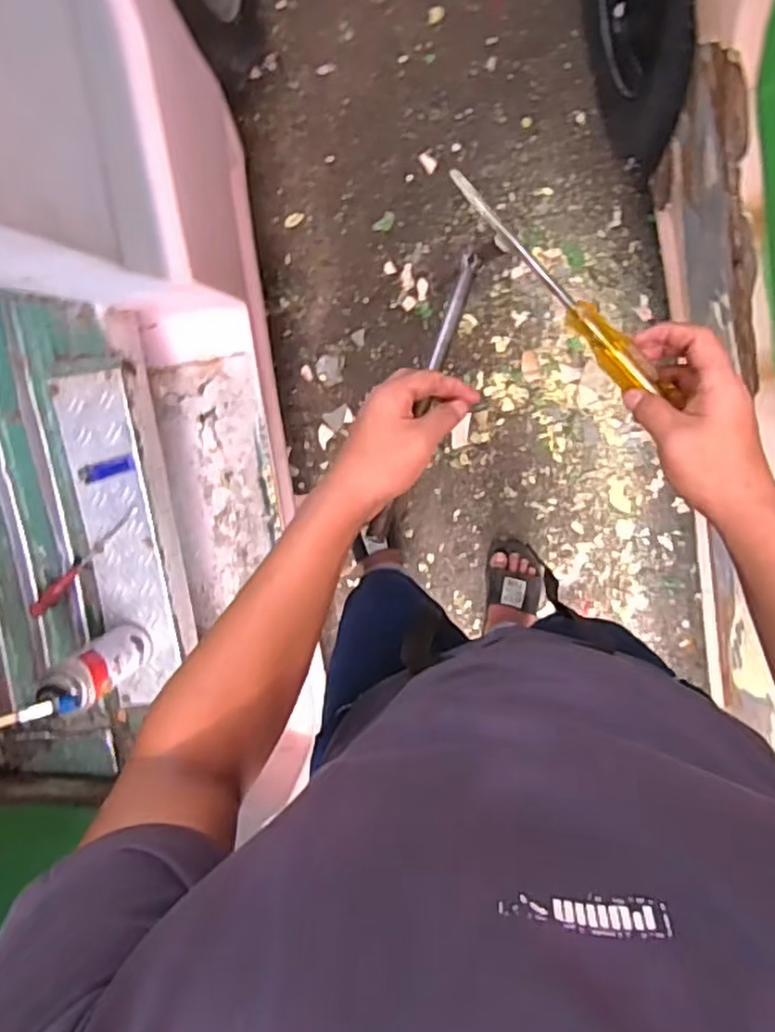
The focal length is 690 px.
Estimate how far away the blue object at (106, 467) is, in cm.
93.3
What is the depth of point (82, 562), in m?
0.96
